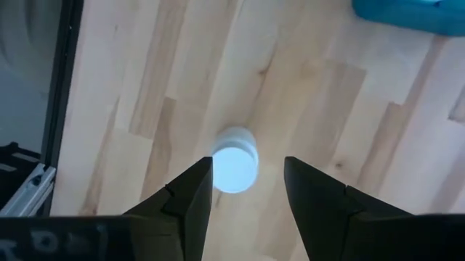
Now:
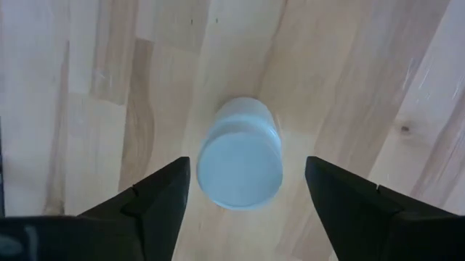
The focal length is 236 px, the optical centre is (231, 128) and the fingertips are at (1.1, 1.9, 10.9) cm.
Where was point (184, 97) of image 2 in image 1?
[193, 135]
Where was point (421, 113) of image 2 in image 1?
[348, 156]
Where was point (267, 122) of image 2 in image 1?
[252, 146]
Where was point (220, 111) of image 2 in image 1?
[220, 135]
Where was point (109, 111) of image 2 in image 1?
[140, 142]
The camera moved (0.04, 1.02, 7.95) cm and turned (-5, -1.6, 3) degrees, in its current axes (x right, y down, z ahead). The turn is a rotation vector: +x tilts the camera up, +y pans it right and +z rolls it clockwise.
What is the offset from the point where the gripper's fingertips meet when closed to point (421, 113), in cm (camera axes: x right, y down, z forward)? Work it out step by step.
Same point in image 1: (348, 156)
Lens distortion: small
Without the rotation = (348, 156) rotated by (5, 1.6, -3) degrees = (356, 129)
Parallax in x = 356 − 421 = -65 px
Pixels from centre = 356 − 231 = 125 px
Depth = (focal length × move right − pixels from centre × move ahead) / parallax = (236 × 0.04 − 125 × 7.95) / (-65) = (9.44 − 993.75) / (-65) = -984.31 / (-65) = 15.1 cm
Right of the camera ≈ 12.3 cm
Down from the camera ≈ -1.0 cm
Offset = (right, down, depth) − fingertips = (12.3, -1.0, 15.1) − (1.1, 1.9, 10.9) = (11.2, -2.9, 4.2) cm
Would the fingertips close on that exact spot? no
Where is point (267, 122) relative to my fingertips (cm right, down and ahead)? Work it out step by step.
Same point in image 1: (252, 146)
Lens distortion: small
Without the rotation = (252, 146) rotated by (5, 1.6, -3) degrees = (259, 124)
Parallax in x = 259 − 267 = -8 px, too small to triangulate
Depth ≈ 11.6 cm
Right of the camera = (x − centre x) × depth / focal length = (267 − 231) × 11.6 / 236 = 1.8 cm
Down from the camera = (y − centre y) × depth / focal length = (122 − 128) × 11.6 / 236 = -0.3 cm
Offset = (right, down, depth) − fingertips = (1.8, -0.3, 11.6) − (1.1, 1.9, 10.9) = (0.7, -2.2, 0.7) cm
Would the fingertips close on that exact spot? maybe
